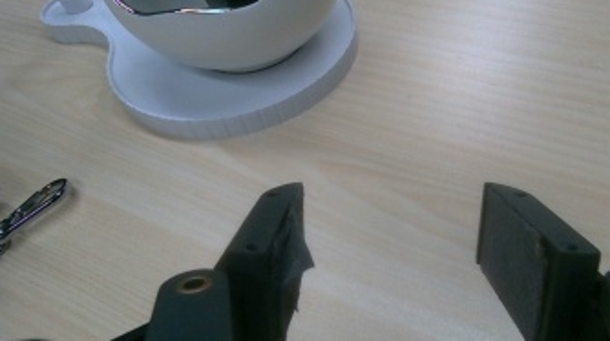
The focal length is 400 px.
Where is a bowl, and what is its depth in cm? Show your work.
Location: (225, 17)
Endpoints: (117, 20), (324, 20)
Size in the image = 324 - 117 = 207 px
Actual size ≈ 10.2 cm
Depth = focal length × actual size / size in the image = 400 × 10.2 / 207 = 19.7 cm
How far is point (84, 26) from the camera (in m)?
0.288
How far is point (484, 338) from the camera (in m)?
0.149
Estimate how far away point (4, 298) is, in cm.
18.2
